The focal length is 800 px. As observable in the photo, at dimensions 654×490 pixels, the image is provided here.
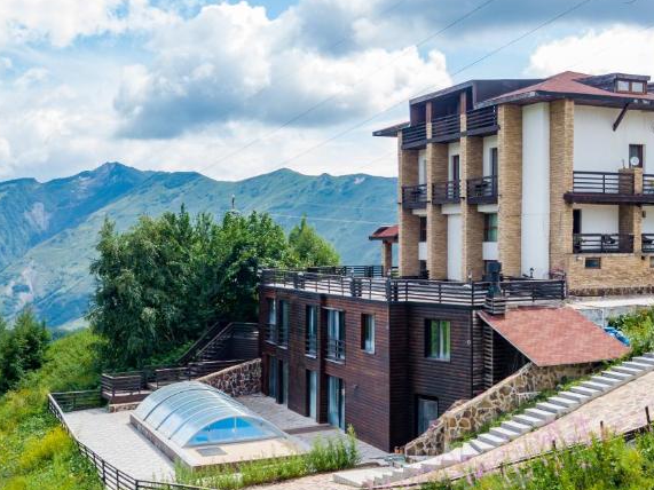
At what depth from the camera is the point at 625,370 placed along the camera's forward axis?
67.0ft

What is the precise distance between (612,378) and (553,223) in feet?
33.4

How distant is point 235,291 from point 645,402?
2698 centimetres

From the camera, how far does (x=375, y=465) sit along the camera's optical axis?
66.1 feet

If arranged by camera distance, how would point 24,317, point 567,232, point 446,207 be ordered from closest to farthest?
1. point 567,232
2. point 446,207
3. point 24,317

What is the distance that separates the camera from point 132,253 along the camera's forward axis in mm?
40878

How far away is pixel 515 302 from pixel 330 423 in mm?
9055

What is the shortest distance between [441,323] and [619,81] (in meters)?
14.4

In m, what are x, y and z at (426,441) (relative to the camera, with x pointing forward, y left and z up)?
(20.06, -2.53, -4.98)

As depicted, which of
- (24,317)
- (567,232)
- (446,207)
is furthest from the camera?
(24,317)

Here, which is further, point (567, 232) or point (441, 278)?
point (441, 278)

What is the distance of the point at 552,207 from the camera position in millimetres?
29311

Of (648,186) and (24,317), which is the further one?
(24,317)

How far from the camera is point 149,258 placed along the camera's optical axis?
134ft

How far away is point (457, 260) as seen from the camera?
115 ft

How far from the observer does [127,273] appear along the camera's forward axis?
40030 mm

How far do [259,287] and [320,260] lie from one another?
16402 millimetres

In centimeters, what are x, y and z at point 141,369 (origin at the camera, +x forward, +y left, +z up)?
(3906, 885, -597)

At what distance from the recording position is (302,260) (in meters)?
48.2

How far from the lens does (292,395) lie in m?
32.4

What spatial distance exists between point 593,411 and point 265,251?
25.2 m

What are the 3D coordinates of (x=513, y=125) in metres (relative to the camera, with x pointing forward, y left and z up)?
(30.61, -7.28, 4.67)

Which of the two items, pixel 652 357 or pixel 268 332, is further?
pixel 268 332
